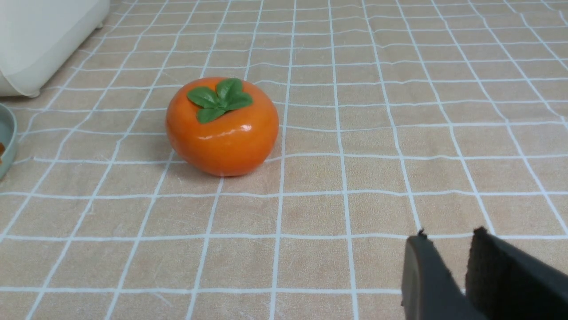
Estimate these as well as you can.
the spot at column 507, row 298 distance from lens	0.086 m
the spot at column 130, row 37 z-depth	0.532 m
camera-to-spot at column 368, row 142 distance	0.349 m
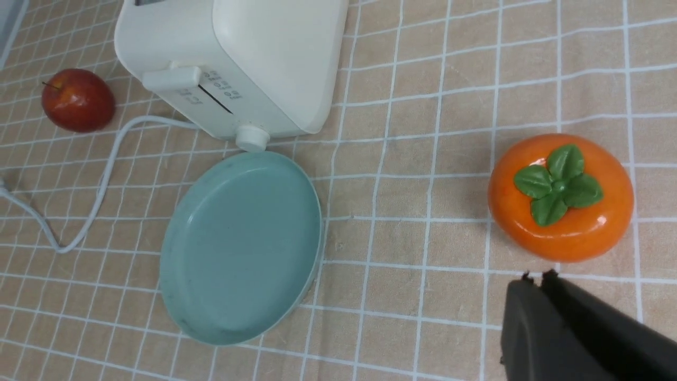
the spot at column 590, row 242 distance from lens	0.296 m
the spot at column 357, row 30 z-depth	0.519 m
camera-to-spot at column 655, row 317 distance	0.306 m
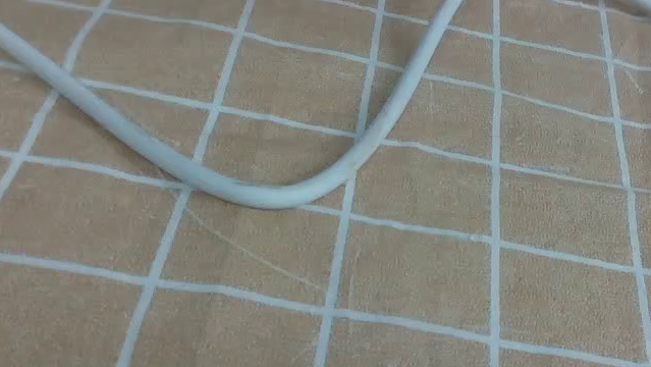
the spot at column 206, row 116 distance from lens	0.302 m
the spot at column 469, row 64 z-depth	0.356 m
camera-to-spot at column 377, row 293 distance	0.263 m
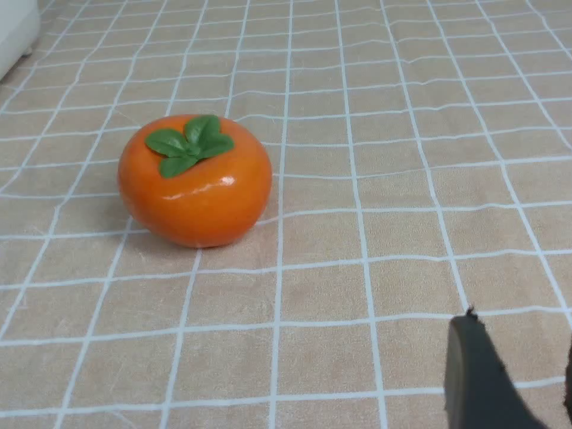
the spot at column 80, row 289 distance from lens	0.313 m
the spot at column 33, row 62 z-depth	0.558 m
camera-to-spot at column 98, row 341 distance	0.284 m
